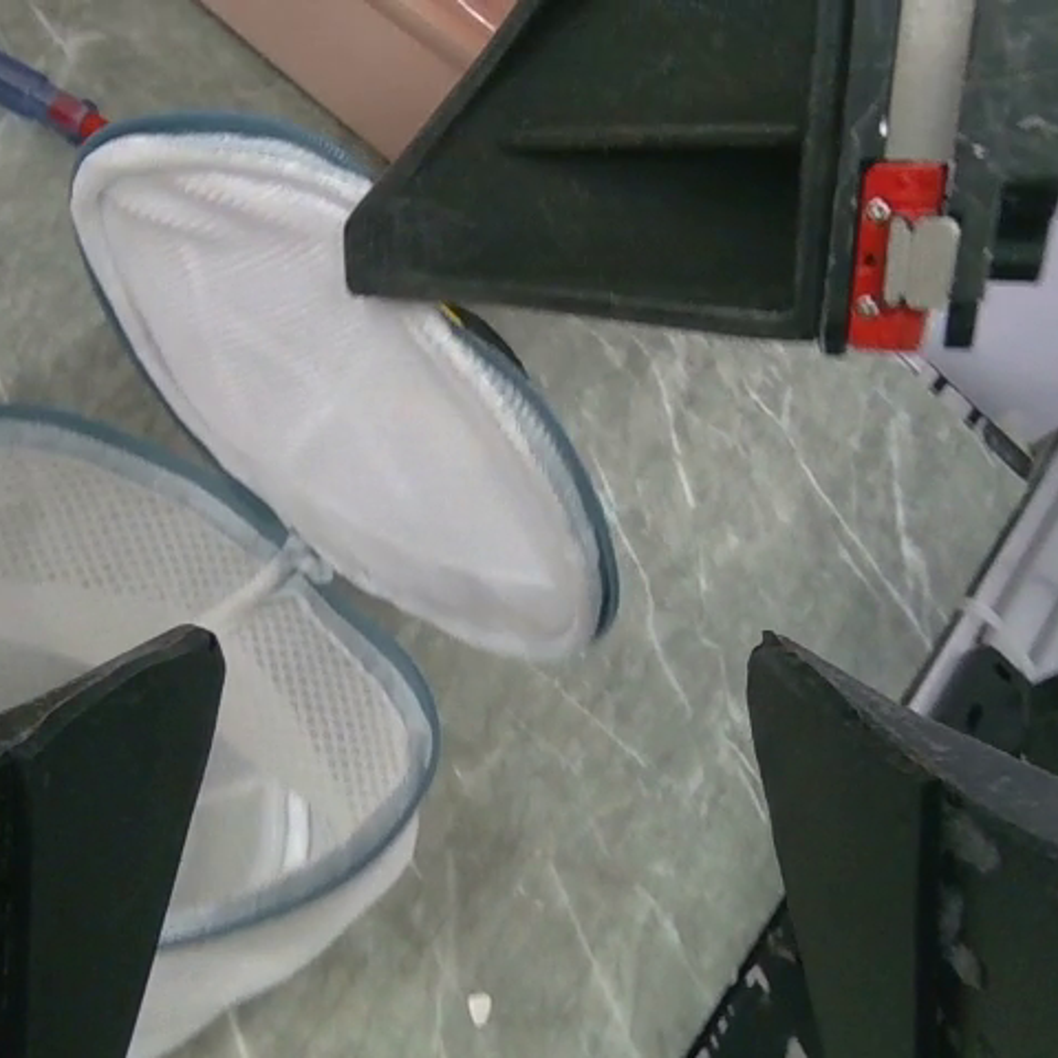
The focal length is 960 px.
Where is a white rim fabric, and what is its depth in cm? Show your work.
Pixel: (331, 391)
Endpoints: (154, 133), (525, 656)
Apparent size = sqrt((525 - 154)^2 + (656 - 133)^2) = 641 px
Physical size: about 12.7 cm
Distance = focal length * physical size / apparent size = 960 * 12.7 / 641 = 19.0 cm
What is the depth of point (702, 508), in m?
0.47
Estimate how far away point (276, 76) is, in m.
0.49
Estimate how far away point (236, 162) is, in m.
0.16
